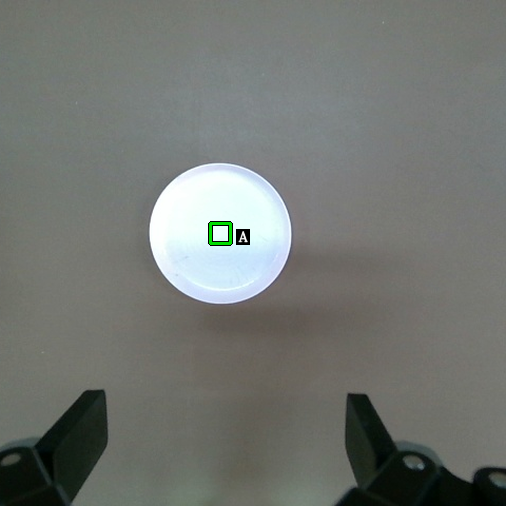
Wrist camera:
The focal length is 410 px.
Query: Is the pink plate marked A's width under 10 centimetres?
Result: no
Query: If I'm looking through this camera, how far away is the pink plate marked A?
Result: 54.6 centimetres
